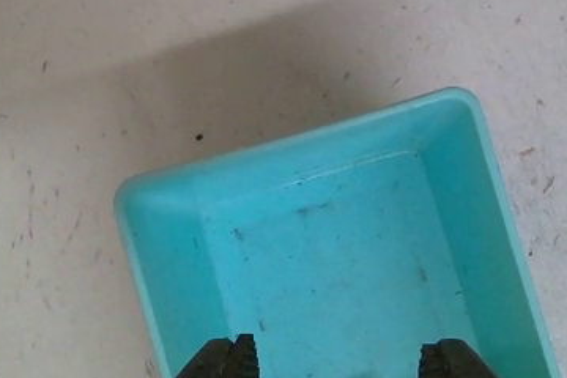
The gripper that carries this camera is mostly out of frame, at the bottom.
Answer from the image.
Along the approach direction, how far is the teal bin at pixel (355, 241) past the fingertips in centimetres? 13.1
I need to line up with the teal bin. How far sideways in centimetres? Count right as positive. 0.4
